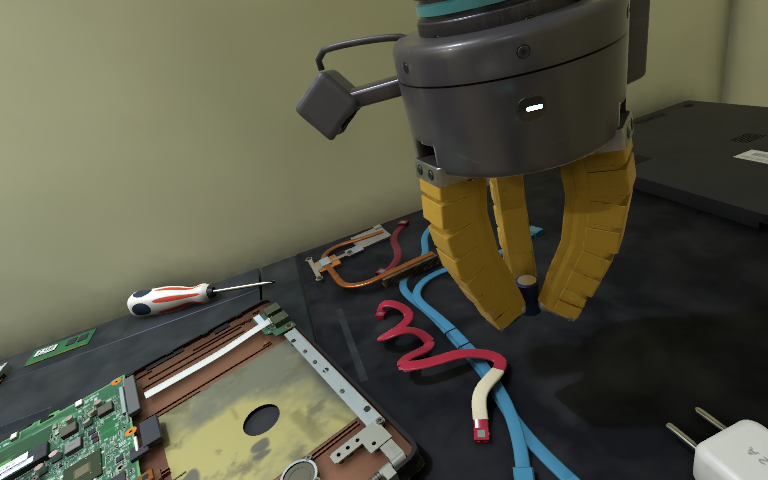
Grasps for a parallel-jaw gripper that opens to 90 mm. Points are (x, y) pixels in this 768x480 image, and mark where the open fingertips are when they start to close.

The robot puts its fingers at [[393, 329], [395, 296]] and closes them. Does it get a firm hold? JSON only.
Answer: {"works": true}

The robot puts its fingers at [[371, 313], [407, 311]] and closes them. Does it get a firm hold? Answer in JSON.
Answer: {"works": false, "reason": "slips"}

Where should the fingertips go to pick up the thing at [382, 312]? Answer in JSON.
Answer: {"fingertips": [[391, 332], [393, 294]]}

